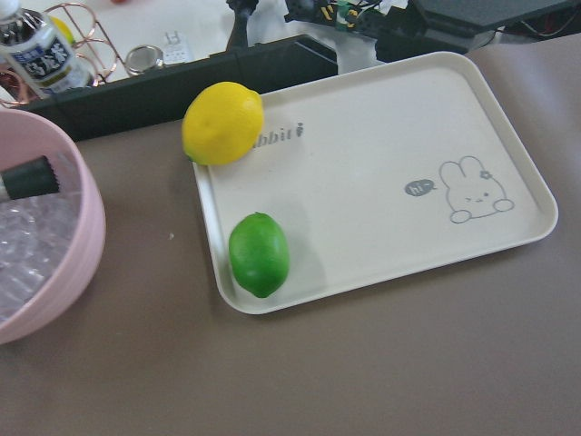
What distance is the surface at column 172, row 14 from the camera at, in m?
0.669 m
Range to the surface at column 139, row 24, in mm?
666 mm
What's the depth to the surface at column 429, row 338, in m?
0.346 m
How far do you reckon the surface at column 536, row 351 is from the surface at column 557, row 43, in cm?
33.5 cm
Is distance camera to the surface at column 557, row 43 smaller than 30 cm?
no
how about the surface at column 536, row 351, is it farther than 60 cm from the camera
no
